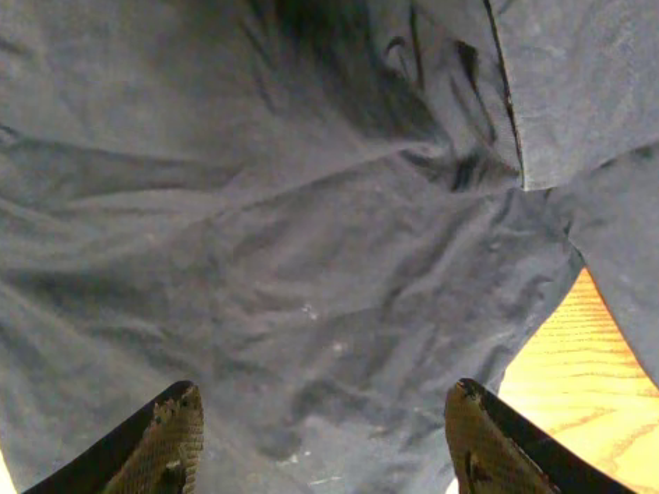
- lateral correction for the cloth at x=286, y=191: left
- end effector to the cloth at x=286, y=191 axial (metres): 0.136
